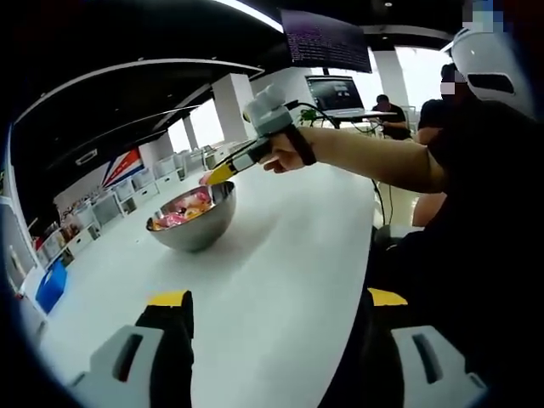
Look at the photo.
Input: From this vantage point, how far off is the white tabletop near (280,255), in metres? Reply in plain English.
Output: The depth of the white tabletop near (280,255) is 0.264m.
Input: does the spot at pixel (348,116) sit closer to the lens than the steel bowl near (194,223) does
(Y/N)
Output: N
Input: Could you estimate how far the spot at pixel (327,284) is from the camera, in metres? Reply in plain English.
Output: The spot at pixel (327,284) appears at a camera distance of 0.196m.
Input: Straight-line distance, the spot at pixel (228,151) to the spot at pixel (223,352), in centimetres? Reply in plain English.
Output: The straight-line distance between the spot at pixel (228,151) and the spot at pixel (223,352) is 336.2cm.
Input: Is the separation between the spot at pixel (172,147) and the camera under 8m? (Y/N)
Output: Y
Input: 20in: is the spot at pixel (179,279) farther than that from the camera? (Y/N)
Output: N
